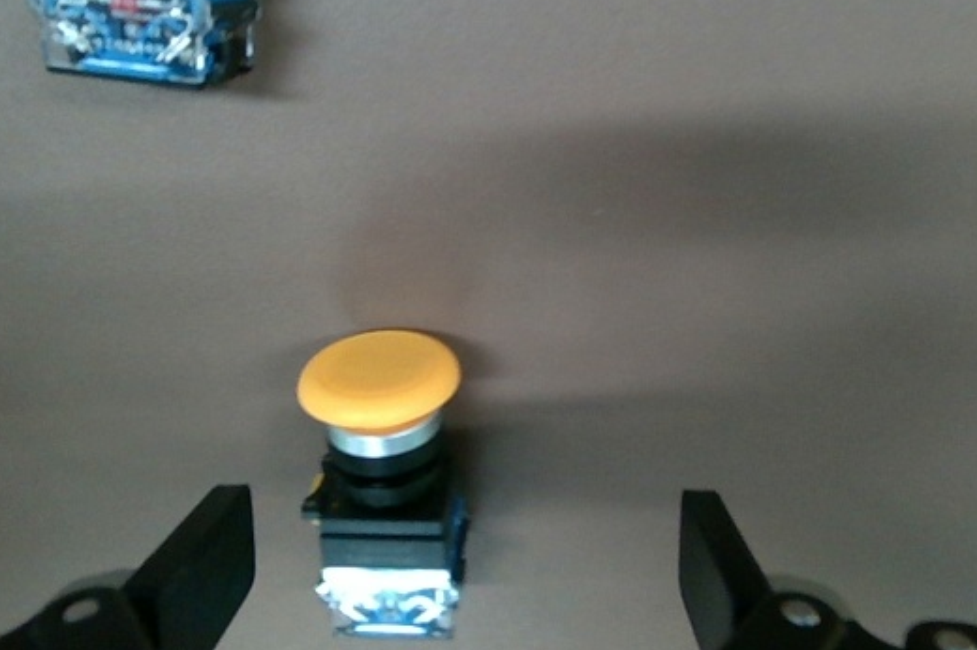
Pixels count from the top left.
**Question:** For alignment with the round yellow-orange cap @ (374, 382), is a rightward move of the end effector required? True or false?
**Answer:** False

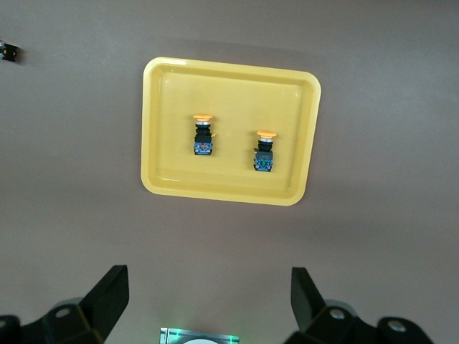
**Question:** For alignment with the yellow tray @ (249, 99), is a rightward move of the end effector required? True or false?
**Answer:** True

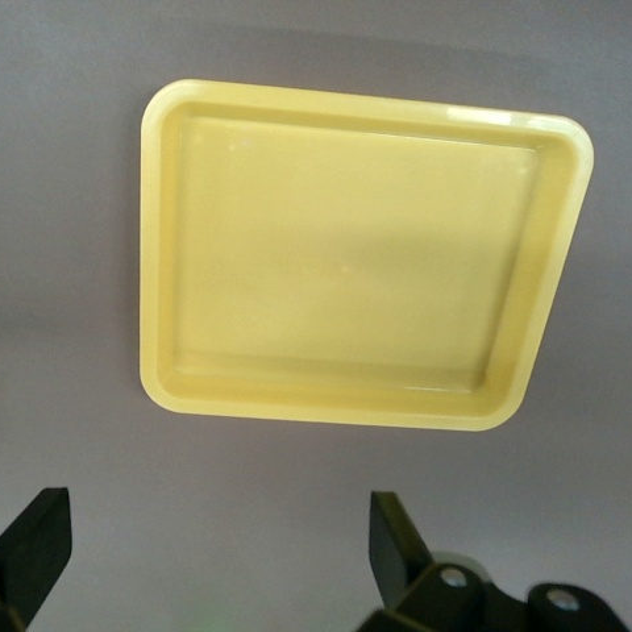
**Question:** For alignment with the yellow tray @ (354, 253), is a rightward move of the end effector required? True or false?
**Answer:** True

